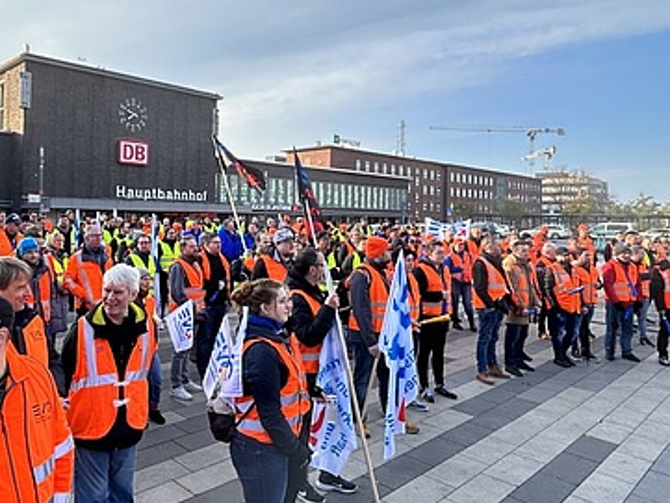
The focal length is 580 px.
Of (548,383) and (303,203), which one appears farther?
(548,383)

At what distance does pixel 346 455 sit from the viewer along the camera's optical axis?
181 inches

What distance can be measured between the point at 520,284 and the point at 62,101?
45.7 m

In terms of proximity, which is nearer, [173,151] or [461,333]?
[461,333]

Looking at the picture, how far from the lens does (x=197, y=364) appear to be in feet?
27.1

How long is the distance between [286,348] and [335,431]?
5.66 ft

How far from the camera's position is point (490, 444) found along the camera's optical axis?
21.0ft

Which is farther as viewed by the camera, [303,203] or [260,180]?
[260,180]

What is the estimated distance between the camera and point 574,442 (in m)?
6.67

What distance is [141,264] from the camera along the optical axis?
9474 millimetres

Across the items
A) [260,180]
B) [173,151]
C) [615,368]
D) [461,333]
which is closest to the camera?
[260,180]

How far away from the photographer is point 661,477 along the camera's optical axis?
232 inches

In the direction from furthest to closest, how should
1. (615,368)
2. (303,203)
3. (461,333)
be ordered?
(461,333) > (615,368) > (303,203)

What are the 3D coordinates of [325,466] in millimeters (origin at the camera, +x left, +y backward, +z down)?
(92, -4555, 1723)

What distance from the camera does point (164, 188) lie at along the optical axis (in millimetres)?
53003

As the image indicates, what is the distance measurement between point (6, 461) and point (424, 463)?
15.0 feet

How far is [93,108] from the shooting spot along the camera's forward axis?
47669 mm

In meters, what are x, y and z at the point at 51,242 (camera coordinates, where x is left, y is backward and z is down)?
(4.63, -8.82, -0.15)

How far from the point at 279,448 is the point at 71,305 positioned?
388 inches

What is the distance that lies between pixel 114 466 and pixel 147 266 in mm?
6765

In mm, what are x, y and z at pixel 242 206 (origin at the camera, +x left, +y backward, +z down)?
(9962, -59767, -4618)

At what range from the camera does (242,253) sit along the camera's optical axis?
14.1 m

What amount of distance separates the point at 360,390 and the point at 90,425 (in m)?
3.78
